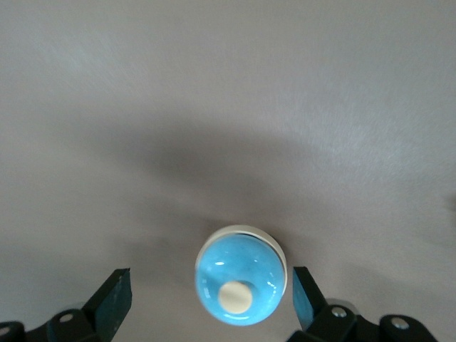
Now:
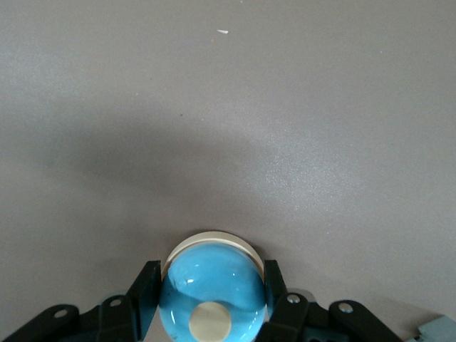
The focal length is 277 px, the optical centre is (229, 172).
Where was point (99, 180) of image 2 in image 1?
[221, 28]
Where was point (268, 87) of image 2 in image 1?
out of view
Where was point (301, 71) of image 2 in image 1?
out of view
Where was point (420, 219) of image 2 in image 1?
out of view
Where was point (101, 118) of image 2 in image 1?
out of view
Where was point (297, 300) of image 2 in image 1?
on the gripper
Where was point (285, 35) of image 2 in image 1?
out of view
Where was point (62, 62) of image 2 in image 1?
out of view
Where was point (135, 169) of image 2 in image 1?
[253, 14]
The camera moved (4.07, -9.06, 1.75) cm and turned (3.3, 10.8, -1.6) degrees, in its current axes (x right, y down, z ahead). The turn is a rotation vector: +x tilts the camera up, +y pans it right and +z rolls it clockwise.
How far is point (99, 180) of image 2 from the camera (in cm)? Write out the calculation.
In image 1: (221, 28)
Lens distortion: small
Corrected for the turn = (221, 28) rotated by (-3.3, -10.8, 1.6) degrees = (173, 44)
Shift in y = 44 - 180 = -136 px
Pixels from centre = 44 - 172 = -128 px
Depth = (focal length * move down - pixels from centre * move ahead) / shift = (277 * (-9.06) - (-128) * 1.75) / (-136) = (-2509.62 - (-224)) / (-136) = -2285.62 / (-136) = 16.8 cm
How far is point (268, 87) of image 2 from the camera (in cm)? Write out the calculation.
In image 1: out of view, so can't triangulate
Estimated depth ≈ 16.6 cm
